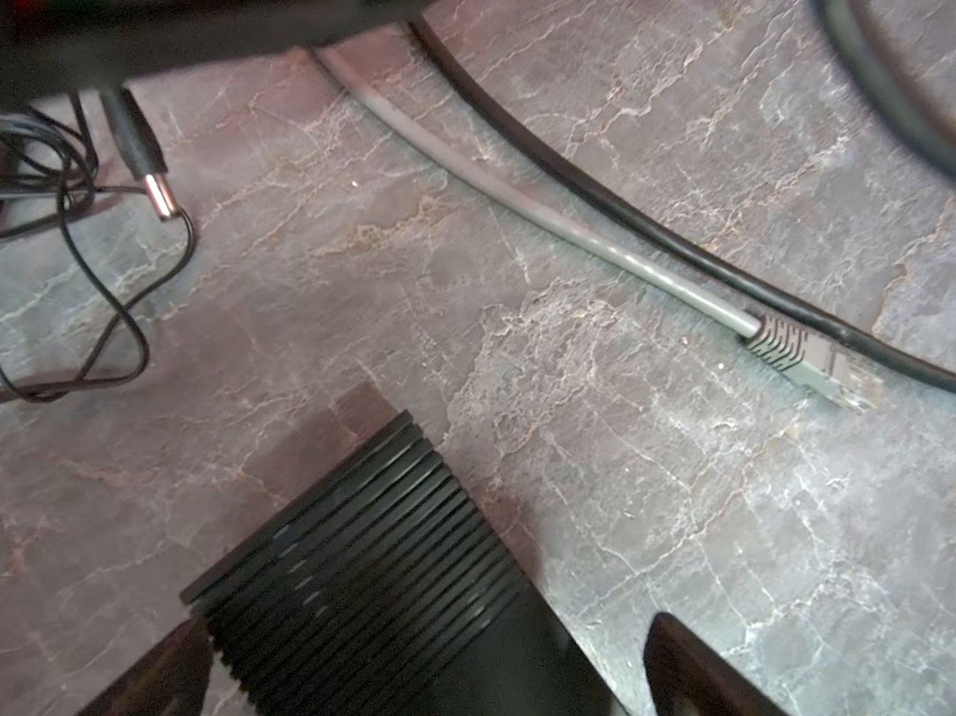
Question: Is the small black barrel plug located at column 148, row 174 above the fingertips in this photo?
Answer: Yes.

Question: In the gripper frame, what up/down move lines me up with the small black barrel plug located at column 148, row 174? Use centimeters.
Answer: The up/down offset of the small black barrel plug located at column 148, row 174 from the tool axis, in the gripper's frame, is 8.3 cm up.

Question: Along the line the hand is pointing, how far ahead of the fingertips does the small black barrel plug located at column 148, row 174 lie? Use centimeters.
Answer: The small black barrel plug located at column 148, row 174: 5.3 cm.

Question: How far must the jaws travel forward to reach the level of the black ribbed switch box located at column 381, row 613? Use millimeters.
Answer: That'd be 10 mm.

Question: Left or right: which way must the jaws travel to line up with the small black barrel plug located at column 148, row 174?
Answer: left

